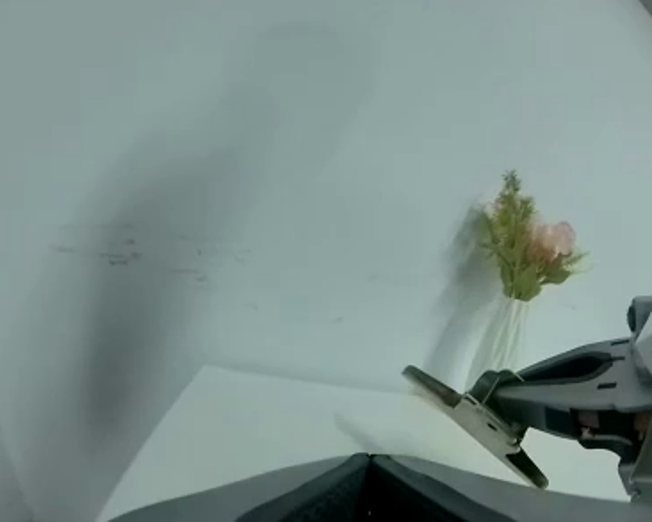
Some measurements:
What's the 3D distance point (259, 298) to point (291, 123)?
1: 259mm
2: 479mm
3: 140mm
Answer:
1: 259mm
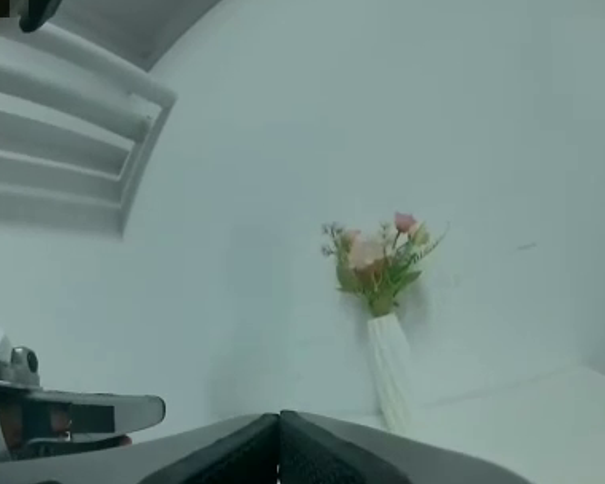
What's the 3D distance point (366, 81) to point (448, 134)?
1: 239mm
2: 84mm
3: 141mm
4: 49mm
Answer:
1: 239mm
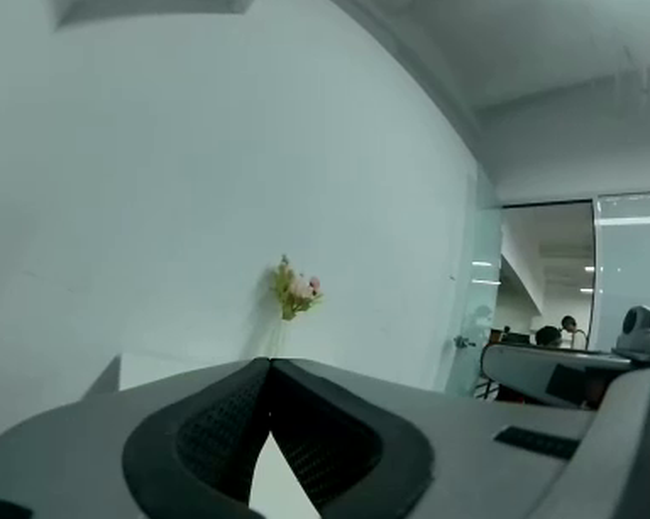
What's the 3D distance point (178, 320) to point (60, 295)?
1: 160mm
2: 332mm
Answer:
2: 332mm
